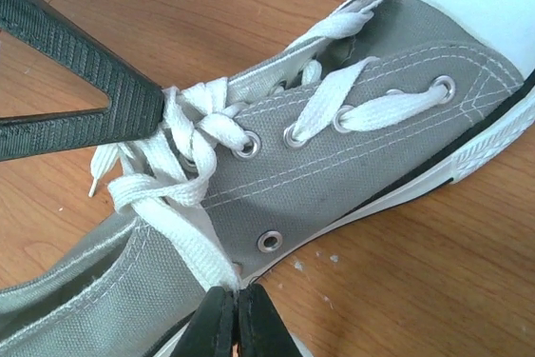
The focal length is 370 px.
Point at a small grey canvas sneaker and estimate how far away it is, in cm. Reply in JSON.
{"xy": [405, 89], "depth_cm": 11.5}
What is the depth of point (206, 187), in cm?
10.6
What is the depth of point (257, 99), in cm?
11.6
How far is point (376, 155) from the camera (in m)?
0.118
